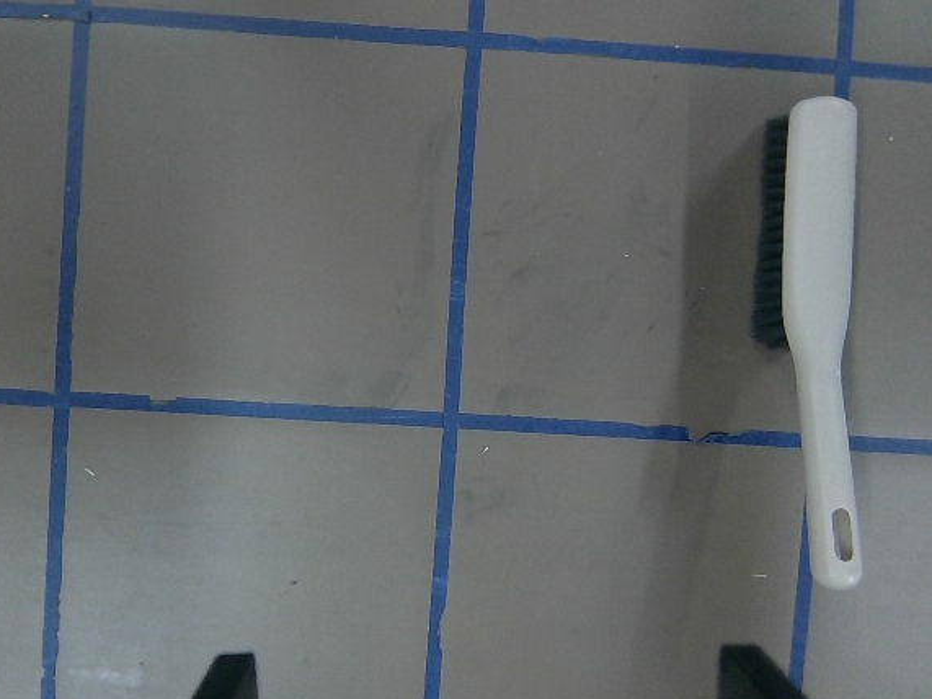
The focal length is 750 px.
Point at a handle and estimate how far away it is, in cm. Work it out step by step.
Position in the image: (836, 562)
Opposite edges: (821, 364), (838, 587)
Apparent size = √((838 − 821)² + (587 − 364)²) = 224 px
Physical size ≈ 12.4 cm
Depth = focal length × physical size / apparent size = 750 × 12.4 / 224 = 41.5 cm
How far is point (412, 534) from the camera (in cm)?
48.5
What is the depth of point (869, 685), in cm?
49.8
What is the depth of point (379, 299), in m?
0.478
